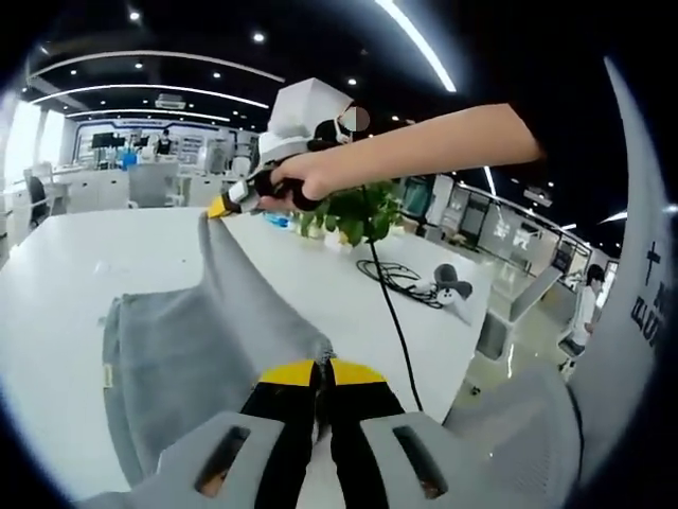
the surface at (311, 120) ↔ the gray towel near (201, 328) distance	352.9 centimetres
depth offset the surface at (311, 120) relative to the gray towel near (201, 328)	271.6 centimetres
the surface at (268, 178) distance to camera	28.0 centimetres
